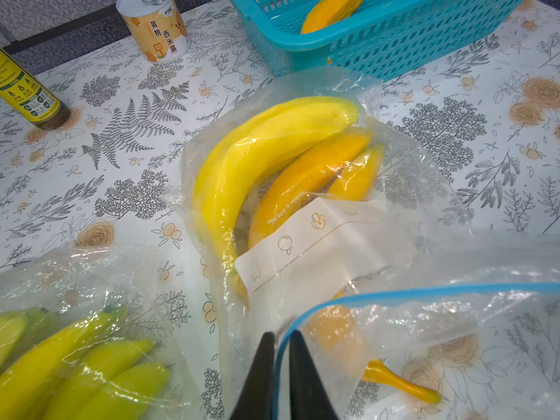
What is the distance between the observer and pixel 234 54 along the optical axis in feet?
1.123

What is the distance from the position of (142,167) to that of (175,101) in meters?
0.101

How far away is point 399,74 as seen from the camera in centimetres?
28.4

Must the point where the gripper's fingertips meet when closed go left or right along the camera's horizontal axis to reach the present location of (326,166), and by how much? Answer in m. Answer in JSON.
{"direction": "right", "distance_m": 0.035}

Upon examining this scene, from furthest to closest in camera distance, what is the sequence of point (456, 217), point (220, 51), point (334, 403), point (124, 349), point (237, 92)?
point (220, 51), point (237, 92), point (456, 217), point (124, 349), point (334, 403)

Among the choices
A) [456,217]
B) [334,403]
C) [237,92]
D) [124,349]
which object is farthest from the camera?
[237,92]

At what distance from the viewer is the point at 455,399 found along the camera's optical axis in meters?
0.163

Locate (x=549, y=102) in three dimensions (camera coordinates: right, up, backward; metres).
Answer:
(0.293, 0.110, -0.258)

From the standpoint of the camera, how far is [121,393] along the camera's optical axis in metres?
0.158

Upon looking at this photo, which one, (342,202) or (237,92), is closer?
(342,202)

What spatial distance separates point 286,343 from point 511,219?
236 millimetres

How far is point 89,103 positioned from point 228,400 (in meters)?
0.412

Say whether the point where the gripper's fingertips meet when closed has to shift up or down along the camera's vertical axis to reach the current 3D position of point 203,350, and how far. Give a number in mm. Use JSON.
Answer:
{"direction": "down", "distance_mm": 55}

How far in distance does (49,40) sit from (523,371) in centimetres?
68.2

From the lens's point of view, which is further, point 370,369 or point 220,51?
point 220,51

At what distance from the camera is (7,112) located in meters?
0.335

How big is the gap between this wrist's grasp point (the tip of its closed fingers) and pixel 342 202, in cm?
9.6

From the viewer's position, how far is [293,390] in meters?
0.069

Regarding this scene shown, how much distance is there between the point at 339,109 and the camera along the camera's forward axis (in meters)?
0.181

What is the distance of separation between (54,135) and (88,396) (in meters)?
0.311

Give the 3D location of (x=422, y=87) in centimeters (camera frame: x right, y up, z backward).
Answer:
(17.1, 13.7, -28.2)

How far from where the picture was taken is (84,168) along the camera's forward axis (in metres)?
0.280

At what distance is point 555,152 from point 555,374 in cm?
19.1

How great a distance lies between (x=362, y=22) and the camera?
0.571 feet

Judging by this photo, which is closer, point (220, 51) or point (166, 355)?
point (166, 355)

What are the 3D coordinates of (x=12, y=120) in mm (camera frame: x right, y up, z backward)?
(-375, 117, -327)

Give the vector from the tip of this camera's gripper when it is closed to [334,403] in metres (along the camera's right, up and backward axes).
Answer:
(0.035, -0.067, -0.057)
